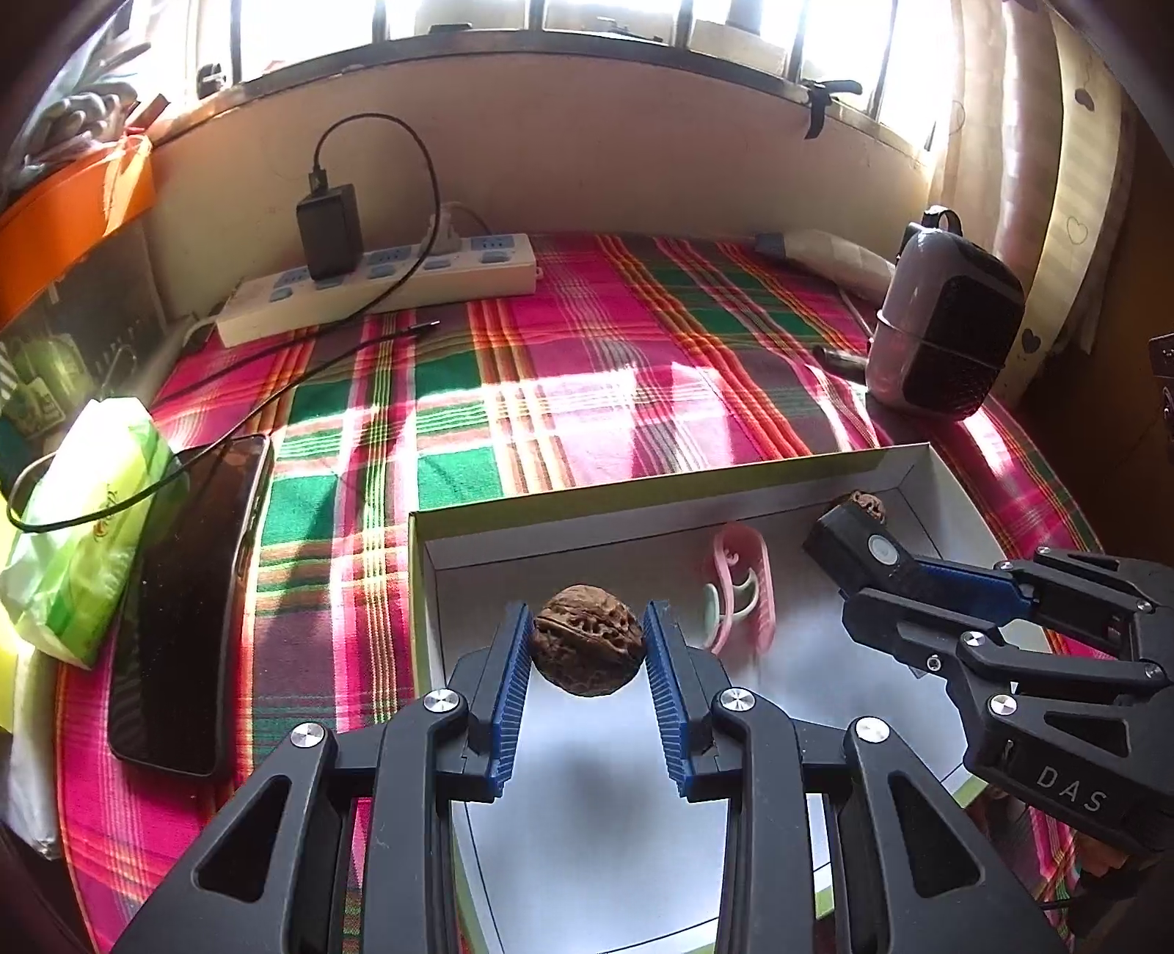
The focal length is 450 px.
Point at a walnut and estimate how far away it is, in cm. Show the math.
Position in the image: (585, 641)
Edges: (540, 611), (635, 674)
Span in the image = √((635 - 540)² + (674 - 611)²) = 114 px
Physical span ≈ 2.9 cm
Distance = focal length × physical span / span in the image = 450 × 2.9 / 114 = 11.4 cm
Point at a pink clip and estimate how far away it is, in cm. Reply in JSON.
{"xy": [739, 548], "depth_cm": 15.8}
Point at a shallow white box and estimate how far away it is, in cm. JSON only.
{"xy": [588, 856], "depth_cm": 10.3}
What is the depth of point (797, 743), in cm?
6.4
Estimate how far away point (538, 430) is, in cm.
21.1
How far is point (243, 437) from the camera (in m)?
0.178
